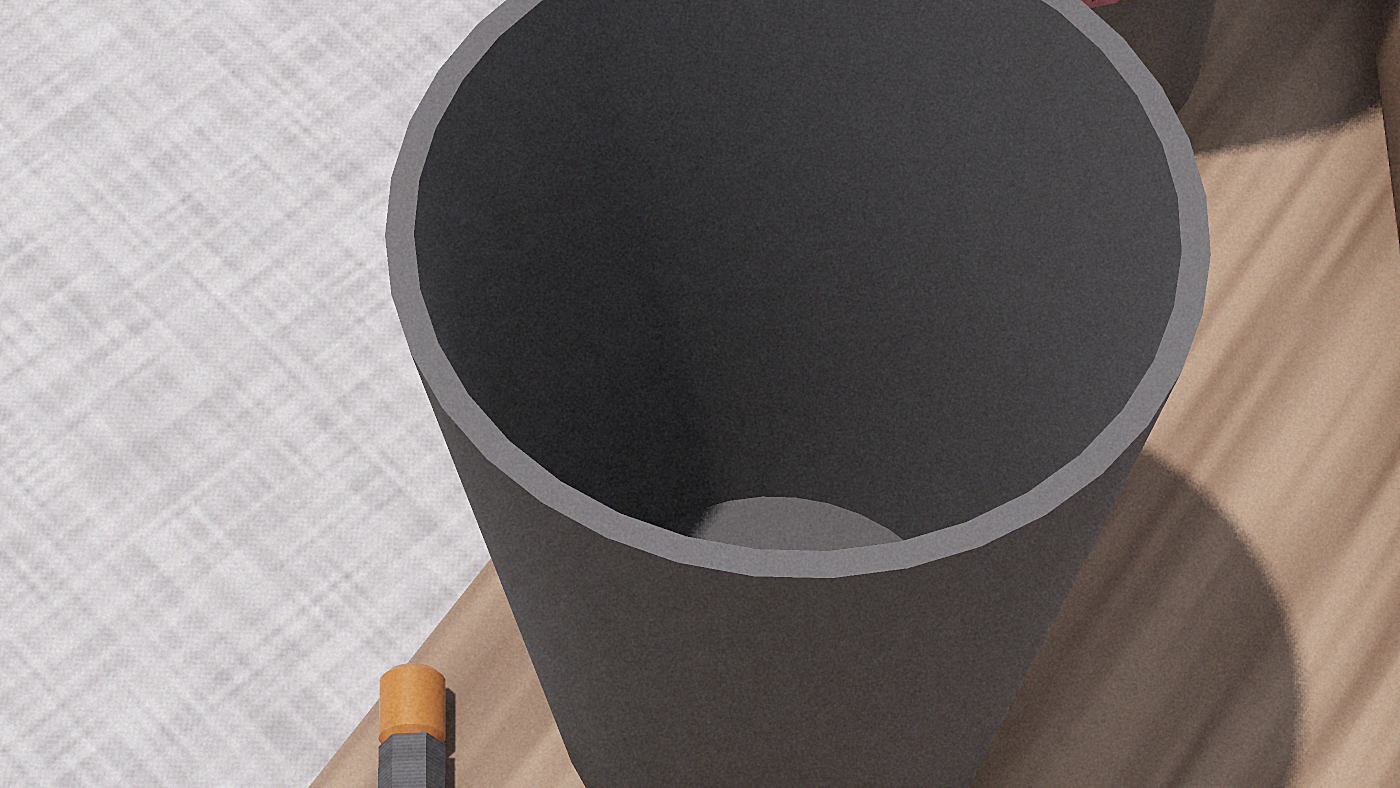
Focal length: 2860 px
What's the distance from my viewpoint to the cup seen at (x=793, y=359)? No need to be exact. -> 38 cm
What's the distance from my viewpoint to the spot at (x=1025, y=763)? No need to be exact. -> 38 cm
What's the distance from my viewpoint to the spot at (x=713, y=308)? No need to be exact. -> 37 cm
